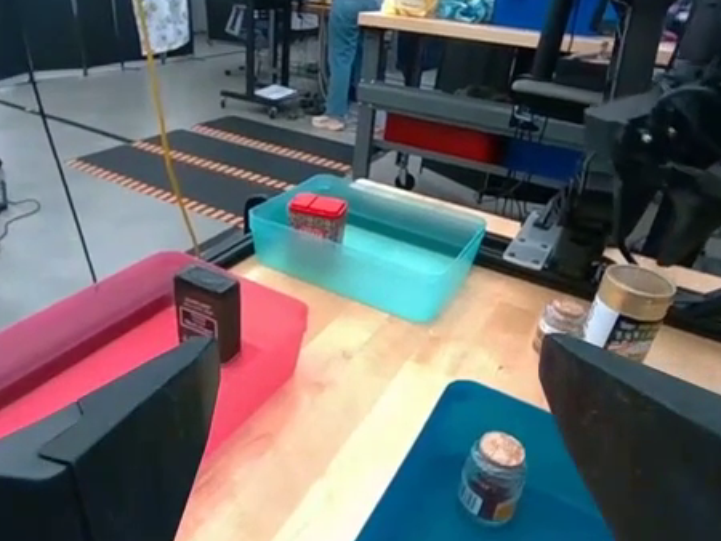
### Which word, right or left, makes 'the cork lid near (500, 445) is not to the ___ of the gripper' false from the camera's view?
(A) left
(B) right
B

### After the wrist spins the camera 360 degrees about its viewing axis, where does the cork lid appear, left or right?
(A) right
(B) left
A

